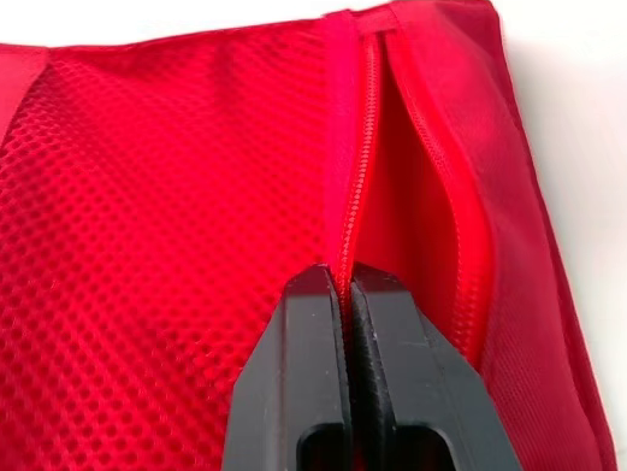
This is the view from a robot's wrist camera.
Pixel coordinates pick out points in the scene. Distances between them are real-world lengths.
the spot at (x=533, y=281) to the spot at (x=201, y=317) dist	7 cm
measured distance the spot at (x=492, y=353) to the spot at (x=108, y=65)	14 cm
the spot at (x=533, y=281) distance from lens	10 cm
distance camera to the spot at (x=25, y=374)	11 cm
